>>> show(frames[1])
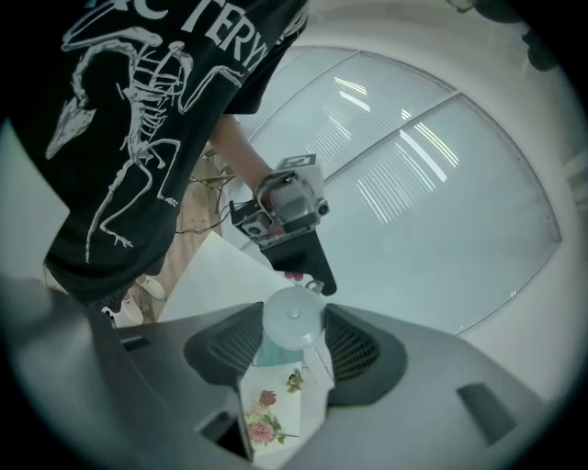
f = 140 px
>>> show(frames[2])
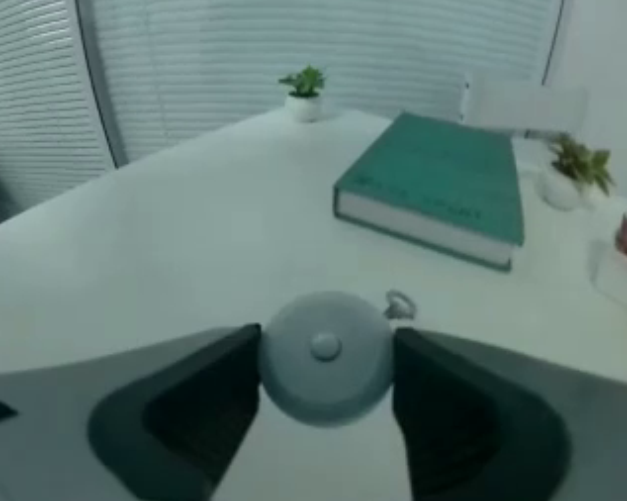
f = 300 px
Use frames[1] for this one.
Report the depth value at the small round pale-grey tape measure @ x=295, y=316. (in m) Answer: 0.101 m, roughly.
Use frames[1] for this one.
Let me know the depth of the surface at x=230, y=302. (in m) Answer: Somewhere near 0.459 m.
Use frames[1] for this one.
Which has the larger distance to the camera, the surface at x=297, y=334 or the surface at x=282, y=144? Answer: The surface at x=282, y=144 is deeper.
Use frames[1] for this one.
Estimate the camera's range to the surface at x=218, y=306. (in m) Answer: It's about 0.418 m away.
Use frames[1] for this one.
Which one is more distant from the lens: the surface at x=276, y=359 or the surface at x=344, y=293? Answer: The surface at x=344, y=293 lies farther out.
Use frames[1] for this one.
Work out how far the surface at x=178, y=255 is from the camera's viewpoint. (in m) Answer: About 0.959 m from the camera.
